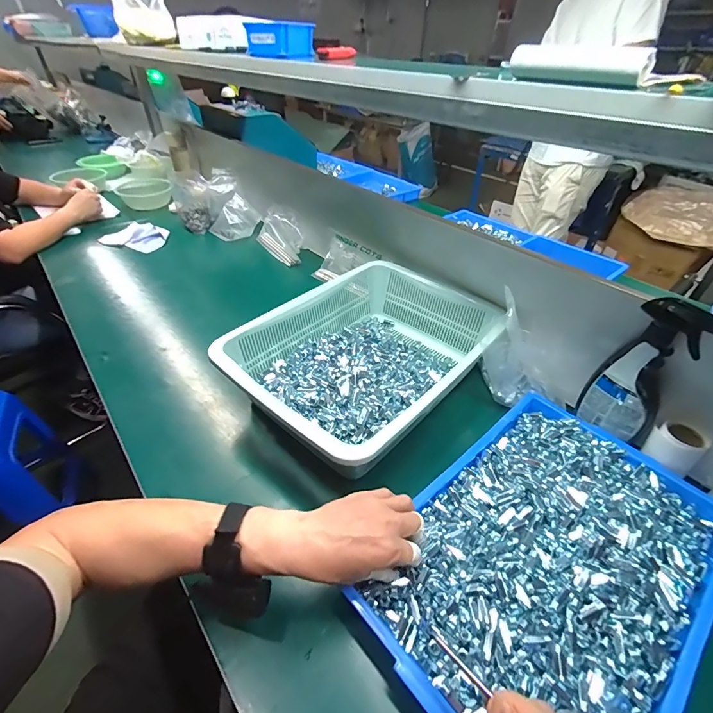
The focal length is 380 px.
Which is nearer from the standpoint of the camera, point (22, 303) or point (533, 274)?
point (533, 274)

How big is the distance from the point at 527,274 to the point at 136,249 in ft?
3.428

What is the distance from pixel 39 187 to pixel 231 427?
1.294 m

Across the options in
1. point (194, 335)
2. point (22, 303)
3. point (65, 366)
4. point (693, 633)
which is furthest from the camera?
point (65, 366)

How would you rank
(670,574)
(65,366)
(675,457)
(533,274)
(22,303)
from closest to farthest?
(670,574), (675,457), (533,274), (22,303), (65,366)

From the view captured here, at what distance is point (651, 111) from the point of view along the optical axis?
1.088ft

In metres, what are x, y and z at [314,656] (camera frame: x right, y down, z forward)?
(-0.043, 0.308, 0.394)

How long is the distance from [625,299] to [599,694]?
1.574 ft

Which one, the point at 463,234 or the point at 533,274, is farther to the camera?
the point at 463,234

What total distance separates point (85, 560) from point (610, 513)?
0.554 meters

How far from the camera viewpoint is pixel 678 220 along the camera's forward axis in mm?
1952

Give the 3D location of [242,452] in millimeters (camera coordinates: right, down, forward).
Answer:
(-174, 148, 587)

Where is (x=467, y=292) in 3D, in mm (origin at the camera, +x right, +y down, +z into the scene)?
(205, -117, 705)

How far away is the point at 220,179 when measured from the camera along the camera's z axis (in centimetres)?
118.5

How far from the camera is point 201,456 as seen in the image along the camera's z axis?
57.6cm

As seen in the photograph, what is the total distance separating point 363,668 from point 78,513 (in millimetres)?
321

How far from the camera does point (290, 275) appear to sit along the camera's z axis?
1012mm

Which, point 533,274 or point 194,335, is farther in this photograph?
point 194,335

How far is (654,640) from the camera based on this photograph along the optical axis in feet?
1.199

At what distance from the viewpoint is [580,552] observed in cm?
42.3

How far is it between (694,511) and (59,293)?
1.275m

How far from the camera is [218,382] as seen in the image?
68.9 cm

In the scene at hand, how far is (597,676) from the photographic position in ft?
1.166
